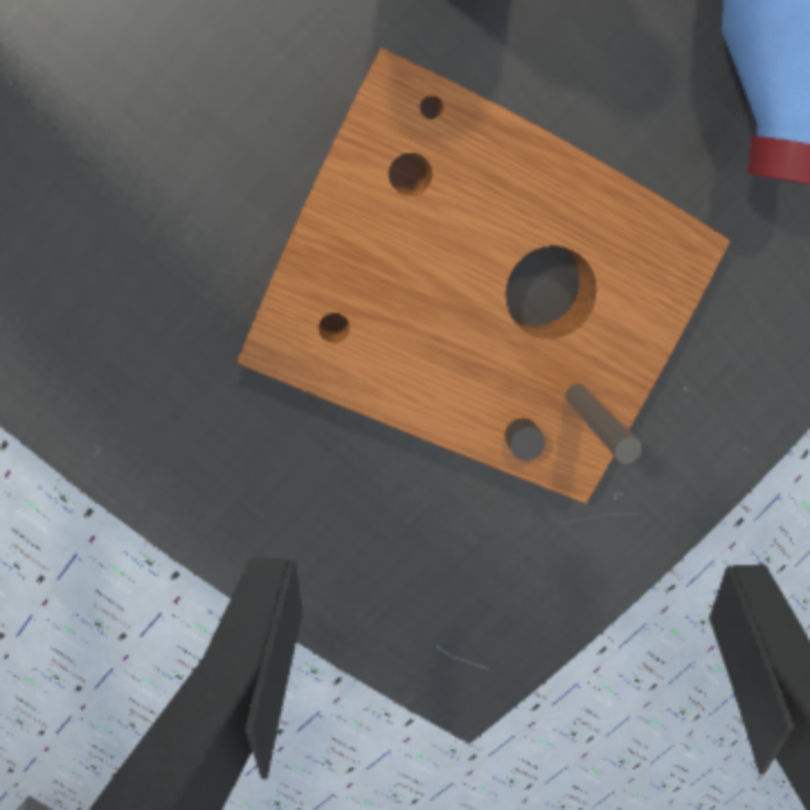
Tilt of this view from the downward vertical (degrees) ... 21
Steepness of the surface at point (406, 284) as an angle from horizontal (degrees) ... 0
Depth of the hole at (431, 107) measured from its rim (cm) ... 1
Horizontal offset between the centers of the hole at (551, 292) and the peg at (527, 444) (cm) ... 5
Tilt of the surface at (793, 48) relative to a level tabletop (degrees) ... 48
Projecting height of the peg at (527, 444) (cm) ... 1
